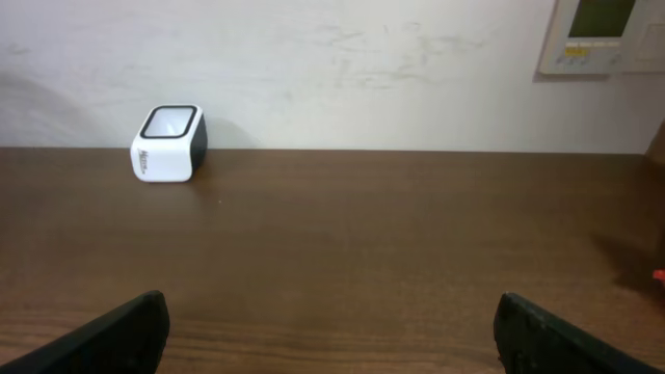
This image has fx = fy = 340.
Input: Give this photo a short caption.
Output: White device on a brown table
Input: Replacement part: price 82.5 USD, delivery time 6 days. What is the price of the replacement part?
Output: The replacement part costs 82.5 USD.
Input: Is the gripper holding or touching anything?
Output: No, the gripper is open and isn't holding anything.
Input: Distance of the point at (287,32) from the lens?
Output: approximately 21.6 inches
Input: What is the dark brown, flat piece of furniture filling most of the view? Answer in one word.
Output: Table
Input: Farther one, the point at (324,327) or the panel at pixel (596,30)?
Output: the panel at pixel (596,30)
Input: The point at (391,191) — depth?
Output: approximately 19.6 inches
